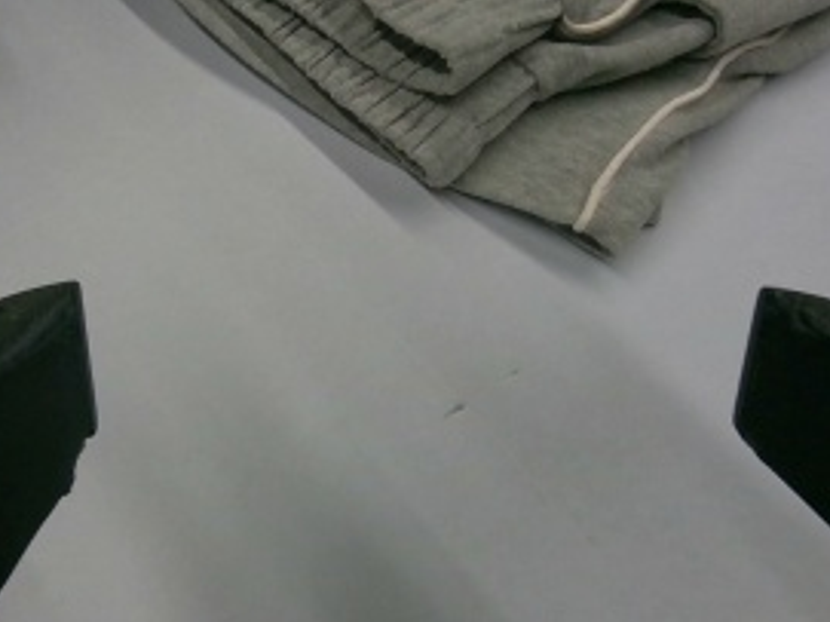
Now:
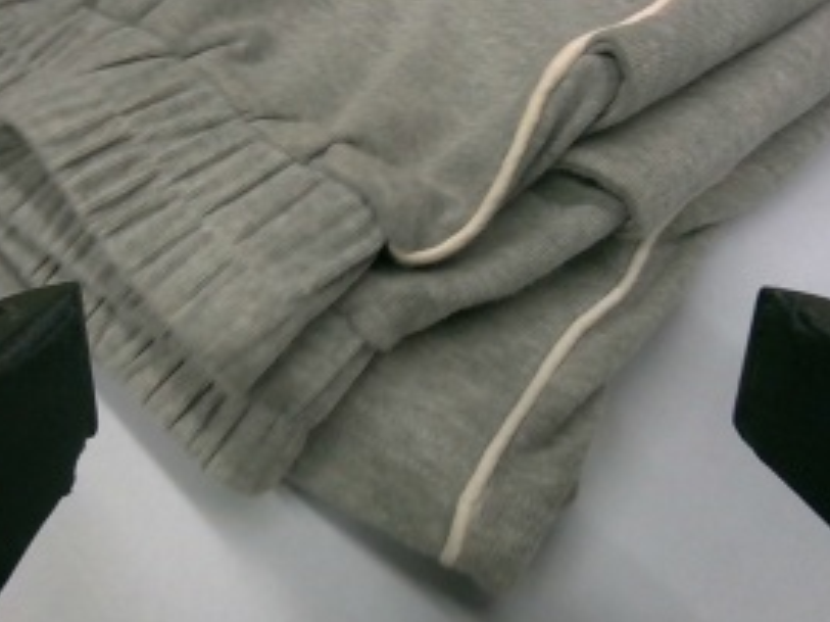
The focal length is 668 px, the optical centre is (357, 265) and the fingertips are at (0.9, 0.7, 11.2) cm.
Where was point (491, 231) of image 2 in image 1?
[627, 24]
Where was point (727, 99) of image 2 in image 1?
out of view
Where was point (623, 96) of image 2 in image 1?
out of view
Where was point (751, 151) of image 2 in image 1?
[794, 20]
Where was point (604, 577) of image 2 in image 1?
[674, 271]
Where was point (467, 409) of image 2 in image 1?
[595, 141]
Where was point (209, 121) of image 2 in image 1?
out of view
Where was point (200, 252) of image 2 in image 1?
[432, 5]
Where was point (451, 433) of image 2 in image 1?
[585, 153]
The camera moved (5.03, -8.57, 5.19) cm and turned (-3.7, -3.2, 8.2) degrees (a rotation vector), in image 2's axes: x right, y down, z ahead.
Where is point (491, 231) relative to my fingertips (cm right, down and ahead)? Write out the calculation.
Same point in image 1: (627, 24)
Lens distortion: small
Without the rotation = (627, 24) rotated by (3.7, 3.2, -8.2) degrees = (637, -73)
Shift in y = -73 - 231 = -304 px
Pixels from centre = -73 - 265 = -338 px
Depth = (focal length · move down - pixels from centre · move ahead) / shift = (668 · (-8.57) - (-338) · 5.19) / (-304) = (-5724.76 - (-1754.22)) / (-304) = -3970.54 / (-304) = 13.1 cm
Right of the camera = (x - centre x) · depth / focal length = (491 - 357) · 13.1 / 668 = 2.6 cm
Down from the camera = (y - centre y) · depth / focal length = (231 - 265) · 13.1 / 668 = -0.7 cm
Offset = (right, down, depth) - fingertips = (2.6, -0.7, 13.1) - (0.9, 0.7, 11.2) = (1.7, -1.4, 1.9) cm
If I closed now, would that point be between the fingertips? no
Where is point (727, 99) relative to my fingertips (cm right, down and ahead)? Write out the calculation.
Same point in image 1: out of view, so can't triangulate
Estimated depth ≈ 13.8 cm
Right of the camera = (x - centre x) · depth / focal length = (727 - 357) · 13.8 / 668 = 7.6 cm
Down from the camera = (y - centre y) · depth / focal length = (99 - 265) · 13.8 / 668 = -3.4 cm
Offset = (right, down, depth) - fingertips = (7.6, -3.4, 13.8) - (0.9, 0.7, 11.2) = (6.7, -4.1, 2.6) cm
If I closed now, would that point be between the fingertips? no
